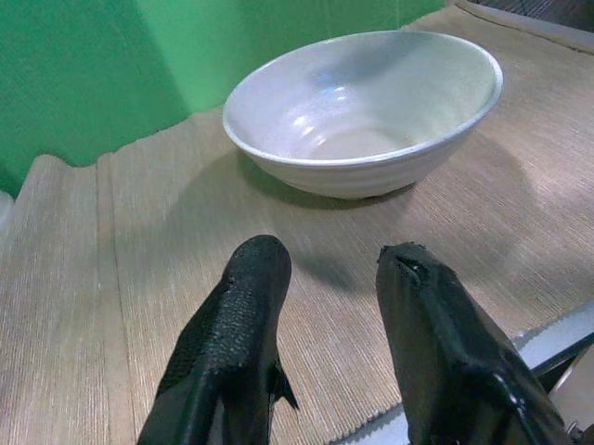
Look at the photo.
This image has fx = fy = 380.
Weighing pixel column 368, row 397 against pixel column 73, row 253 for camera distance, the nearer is pixel column 368, row 397.
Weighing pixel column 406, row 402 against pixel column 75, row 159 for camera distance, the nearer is pixel column 406, row 402.
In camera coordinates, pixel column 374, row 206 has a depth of 23.6 centimeters.
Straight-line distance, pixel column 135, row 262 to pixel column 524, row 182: 25.2 centimeters.
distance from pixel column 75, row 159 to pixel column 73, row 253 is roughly 12.6 centimeters
